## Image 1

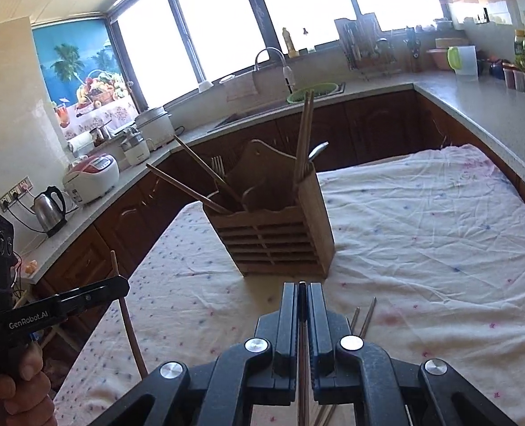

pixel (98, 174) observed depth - 1.21 m.
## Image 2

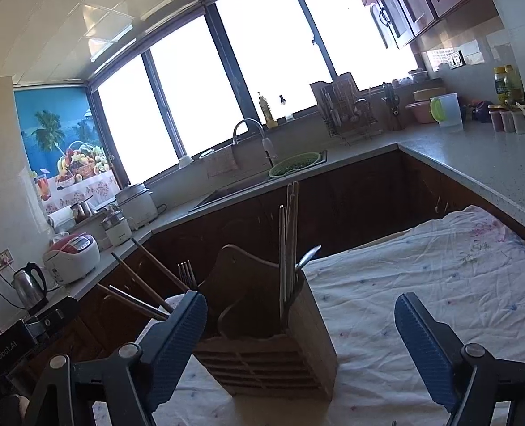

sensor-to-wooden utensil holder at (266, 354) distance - 0.24 m.
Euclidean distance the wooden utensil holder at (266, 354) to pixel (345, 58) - 1.94 m.
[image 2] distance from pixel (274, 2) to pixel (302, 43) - 0.42 m.
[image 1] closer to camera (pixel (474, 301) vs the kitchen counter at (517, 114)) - Pixel (474, 301).
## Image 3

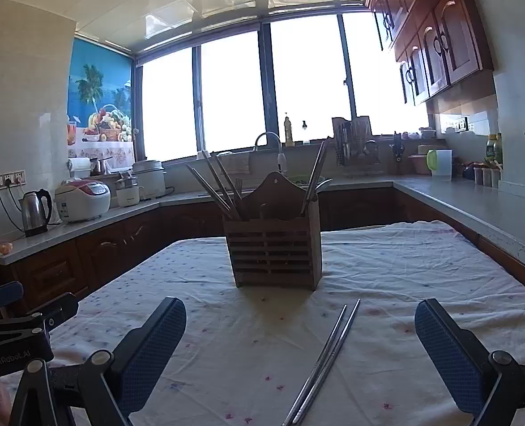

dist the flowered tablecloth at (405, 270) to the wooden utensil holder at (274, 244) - 0.23 m.
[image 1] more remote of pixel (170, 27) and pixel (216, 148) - Pixel (170, 27).
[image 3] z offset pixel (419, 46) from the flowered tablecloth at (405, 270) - 0.75 m.
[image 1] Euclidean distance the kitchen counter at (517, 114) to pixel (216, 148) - 1.42 m.
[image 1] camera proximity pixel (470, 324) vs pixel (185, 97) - Pixel (470, 324).
